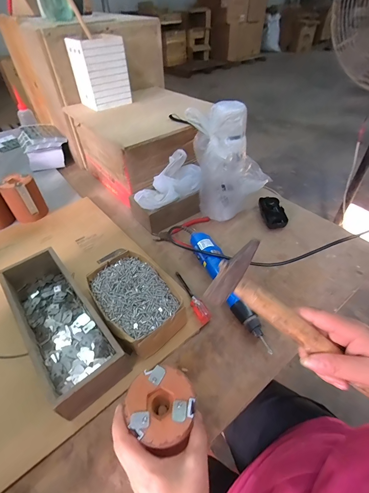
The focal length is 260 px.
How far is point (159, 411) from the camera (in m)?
0.277
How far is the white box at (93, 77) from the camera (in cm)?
66.9
